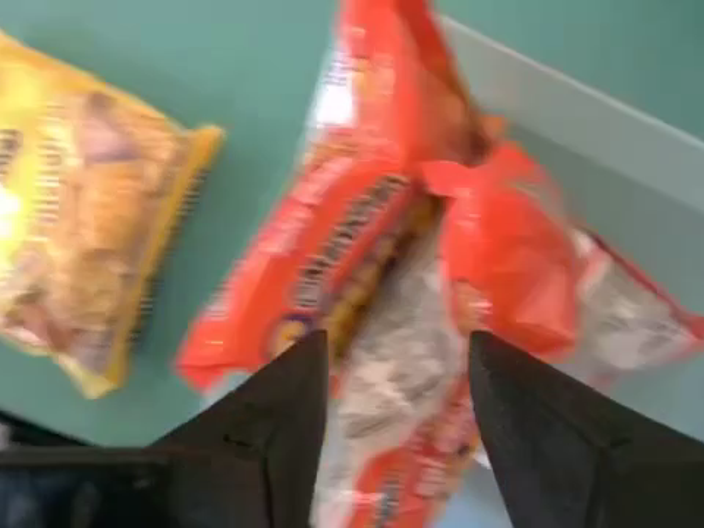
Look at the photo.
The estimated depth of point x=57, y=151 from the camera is 211 mm.
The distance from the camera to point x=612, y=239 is 238 mm.
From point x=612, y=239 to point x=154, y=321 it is 243 mm.
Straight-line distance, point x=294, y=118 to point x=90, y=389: 172 mm.
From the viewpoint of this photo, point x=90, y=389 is 242 mm away.
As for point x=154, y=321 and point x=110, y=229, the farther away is point x=154, y=321.
